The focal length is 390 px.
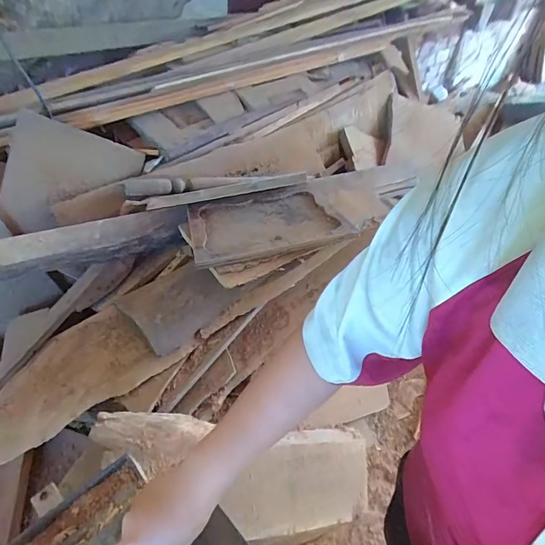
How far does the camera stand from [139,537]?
1.148 feet

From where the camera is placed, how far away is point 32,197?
1.194 meters

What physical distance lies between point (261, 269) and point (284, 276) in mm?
101

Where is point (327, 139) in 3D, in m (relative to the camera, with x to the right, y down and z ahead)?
(0.230, -0.557, 1.644)

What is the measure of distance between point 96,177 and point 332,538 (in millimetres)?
1242

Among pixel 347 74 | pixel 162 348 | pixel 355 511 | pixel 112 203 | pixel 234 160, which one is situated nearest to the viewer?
pixel 162 348

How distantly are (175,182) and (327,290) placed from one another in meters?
0.976

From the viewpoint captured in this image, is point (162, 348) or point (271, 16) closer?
point (162, 348)

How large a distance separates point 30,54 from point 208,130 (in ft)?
2.748

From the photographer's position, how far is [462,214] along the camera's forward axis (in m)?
0.236

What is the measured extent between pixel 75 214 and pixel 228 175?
0.500m

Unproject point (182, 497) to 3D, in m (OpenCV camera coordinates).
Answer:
(-0.082, 0.205, 0.357)

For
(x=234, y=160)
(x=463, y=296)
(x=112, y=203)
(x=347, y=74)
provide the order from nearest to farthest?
(x=463, y=296), (x=112, y=203), (x=234, y=160), (x=347, y=74)

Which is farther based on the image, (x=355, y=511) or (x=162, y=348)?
(x=355, y=511)

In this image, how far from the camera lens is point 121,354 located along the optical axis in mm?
996

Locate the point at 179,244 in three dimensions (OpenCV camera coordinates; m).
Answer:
(-0.272, -0.081, 1.148)

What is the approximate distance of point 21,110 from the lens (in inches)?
43.81

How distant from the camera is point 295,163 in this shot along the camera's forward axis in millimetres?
1552

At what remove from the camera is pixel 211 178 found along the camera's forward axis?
1284 millimetres

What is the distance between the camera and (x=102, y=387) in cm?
93.6

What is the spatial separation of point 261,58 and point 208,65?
8.37 inches

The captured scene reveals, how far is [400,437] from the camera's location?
1250mm

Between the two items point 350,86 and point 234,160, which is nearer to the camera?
point 234,160
